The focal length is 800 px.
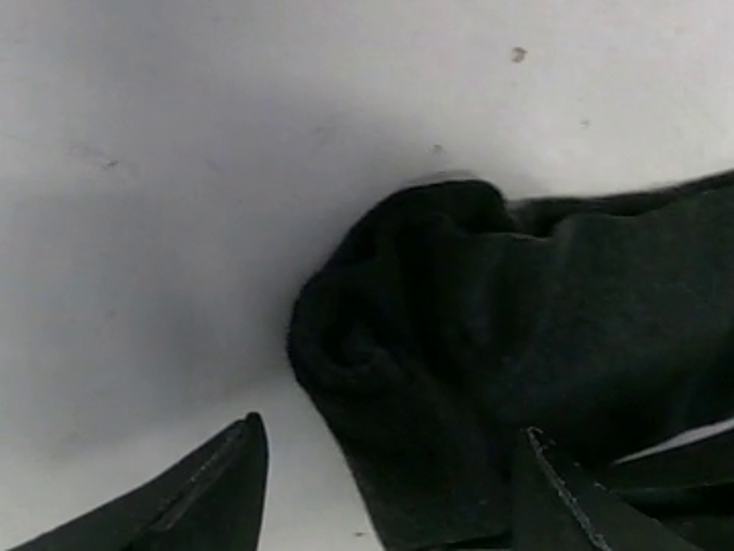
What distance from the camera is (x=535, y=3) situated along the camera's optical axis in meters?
0.148

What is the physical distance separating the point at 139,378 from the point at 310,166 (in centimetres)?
5.2

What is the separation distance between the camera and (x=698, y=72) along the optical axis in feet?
0.571

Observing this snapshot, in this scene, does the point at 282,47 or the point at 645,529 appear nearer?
the point at 645,529

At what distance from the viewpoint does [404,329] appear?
164 mm

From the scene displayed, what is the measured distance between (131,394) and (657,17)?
0.420 feet

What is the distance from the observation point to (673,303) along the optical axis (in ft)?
0.653

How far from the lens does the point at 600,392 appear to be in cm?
20.2

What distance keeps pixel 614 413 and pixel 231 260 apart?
11.7 centimetres

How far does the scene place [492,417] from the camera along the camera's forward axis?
18.6 cm

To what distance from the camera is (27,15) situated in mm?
115

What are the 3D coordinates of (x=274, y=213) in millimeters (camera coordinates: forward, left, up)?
(147, 16, 11)

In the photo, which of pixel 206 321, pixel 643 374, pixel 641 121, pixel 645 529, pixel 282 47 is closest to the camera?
pixel 645 529

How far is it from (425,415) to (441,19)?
0.260 ft

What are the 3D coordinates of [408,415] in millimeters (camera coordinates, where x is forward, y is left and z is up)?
(168, -9, -30)

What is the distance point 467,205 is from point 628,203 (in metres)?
0.041

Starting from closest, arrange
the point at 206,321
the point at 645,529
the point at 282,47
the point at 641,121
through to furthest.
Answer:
the point at 645,529 → the point at 282,47 → the point at 206,321 → the point at 641,121

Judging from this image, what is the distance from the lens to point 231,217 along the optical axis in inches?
5.67

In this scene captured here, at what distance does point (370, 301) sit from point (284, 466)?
49 millimetres

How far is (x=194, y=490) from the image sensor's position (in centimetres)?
10.6

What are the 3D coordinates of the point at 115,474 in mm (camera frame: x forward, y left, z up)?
(162, 51, -41)

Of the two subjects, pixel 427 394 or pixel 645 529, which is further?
pixel 427 394
